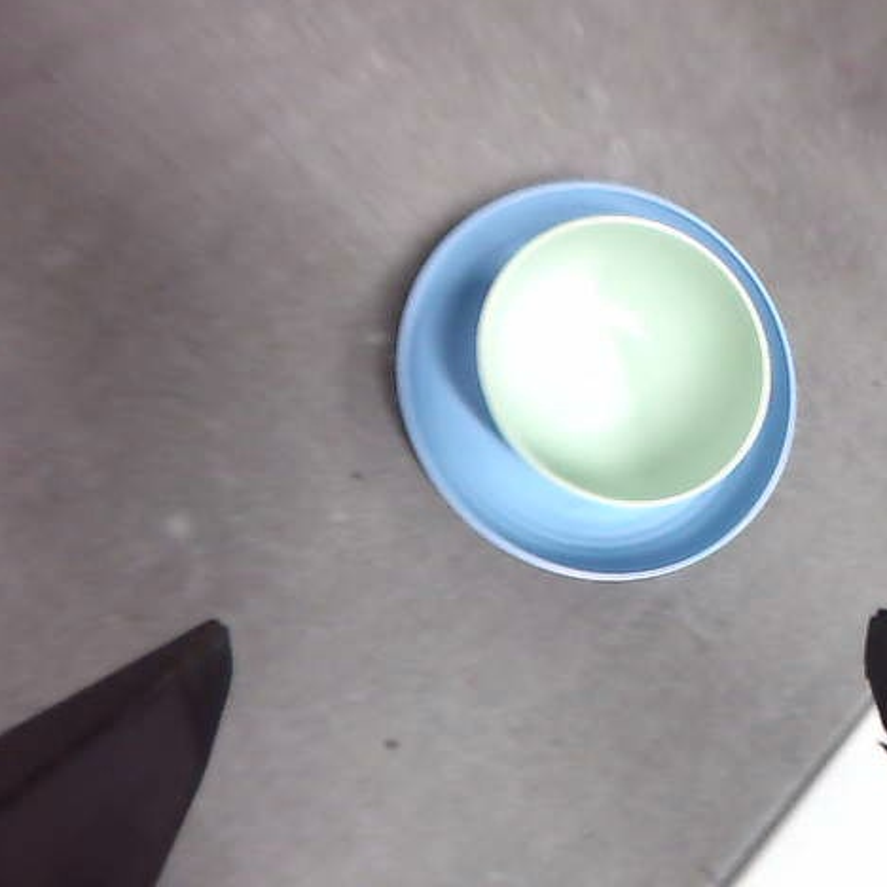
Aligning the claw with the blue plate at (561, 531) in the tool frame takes 0.3 centimeters right and 12.0 centimeters down.
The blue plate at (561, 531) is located 29.5 centimeters from the end effector's fingertips.
